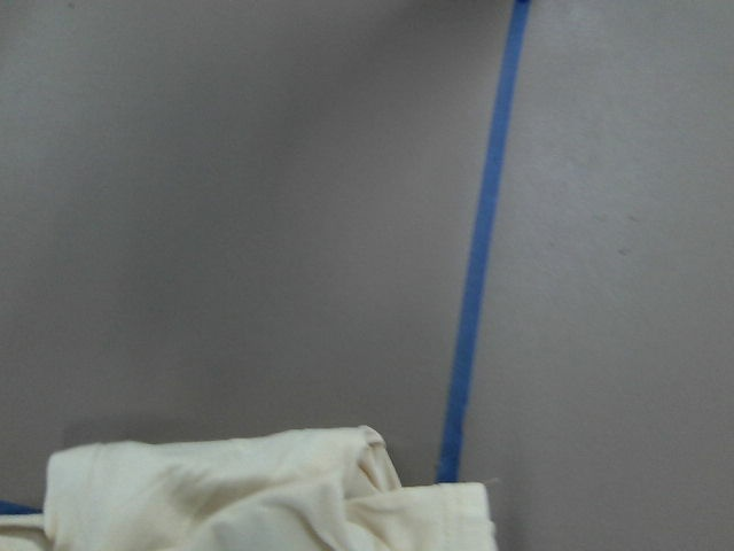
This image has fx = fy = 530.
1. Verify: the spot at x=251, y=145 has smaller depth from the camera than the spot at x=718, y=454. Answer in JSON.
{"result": false}
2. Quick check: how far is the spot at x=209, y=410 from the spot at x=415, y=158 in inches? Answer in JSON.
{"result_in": 6.8}
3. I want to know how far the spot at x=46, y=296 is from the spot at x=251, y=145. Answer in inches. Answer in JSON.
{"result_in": 5.3}
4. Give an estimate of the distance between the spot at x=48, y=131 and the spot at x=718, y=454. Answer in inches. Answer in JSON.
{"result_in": 15.4}
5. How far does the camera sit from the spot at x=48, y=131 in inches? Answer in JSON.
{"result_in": 12.0}
